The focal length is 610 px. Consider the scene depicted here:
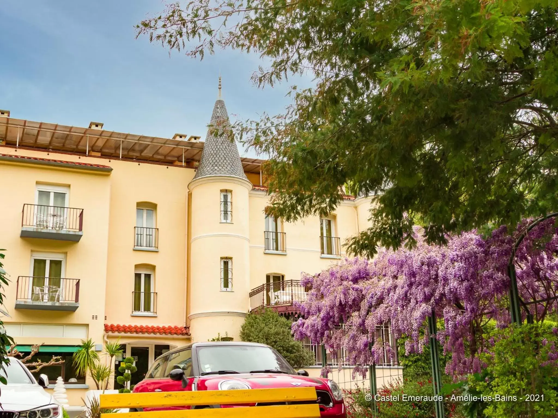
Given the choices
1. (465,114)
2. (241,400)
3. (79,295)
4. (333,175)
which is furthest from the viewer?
(79,295)

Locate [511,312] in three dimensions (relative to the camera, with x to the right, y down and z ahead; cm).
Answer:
(338, 151, 885)

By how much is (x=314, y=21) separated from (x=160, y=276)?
67.1 feet

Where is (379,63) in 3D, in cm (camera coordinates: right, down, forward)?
(111, -161, 672)

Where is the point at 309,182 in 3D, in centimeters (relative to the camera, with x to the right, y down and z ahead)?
(40, -34, 787)

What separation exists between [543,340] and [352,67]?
6057mm

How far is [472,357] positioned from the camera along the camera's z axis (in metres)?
11.3

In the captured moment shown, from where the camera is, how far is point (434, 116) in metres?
6.32

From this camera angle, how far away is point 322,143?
24.7 ft

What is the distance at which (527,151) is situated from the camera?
24.9ft

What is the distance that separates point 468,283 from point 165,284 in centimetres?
1737

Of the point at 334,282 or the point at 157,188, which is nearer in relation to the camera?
the point at 334,282

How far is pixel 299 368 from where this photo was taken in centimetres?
2255

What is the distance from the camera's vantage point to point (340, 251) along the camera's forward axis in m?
29.1

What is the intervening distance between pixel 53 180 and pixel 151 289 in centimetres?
603

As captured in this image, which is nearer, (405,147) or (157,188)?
(405,147)

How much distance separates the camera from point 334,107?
754cm

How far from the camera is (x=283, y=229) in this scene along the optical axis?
28406 millimetres

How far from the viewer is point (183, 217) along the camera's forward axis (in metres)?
27.2

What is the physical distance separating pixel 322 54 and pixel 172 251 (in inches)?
793

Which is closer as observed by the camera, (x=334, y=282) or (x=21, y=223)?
(x=334, y=282)

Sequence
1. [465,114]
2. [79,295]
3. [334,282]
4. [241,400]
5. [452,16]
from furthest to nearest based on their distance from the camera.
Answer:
[79,295], [334,282], [465,114], [241,400], [452,16]

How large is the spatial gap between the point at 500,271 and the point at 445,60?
20.2 feet
